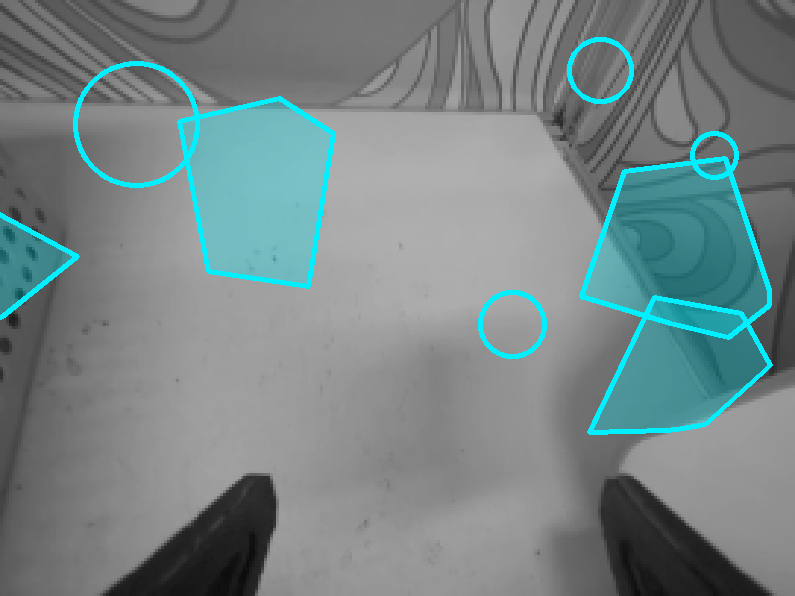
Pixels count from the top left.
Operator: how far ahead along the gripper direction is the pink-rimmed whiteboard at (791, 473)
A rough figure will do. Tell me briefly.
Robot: Still 2 centimetres.
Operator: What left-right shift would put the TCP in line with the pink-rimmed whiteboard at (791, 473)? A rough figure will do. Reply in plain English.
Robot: 12 centimetres right to line up with the pink-rimmed whiteboard at (791, 473).
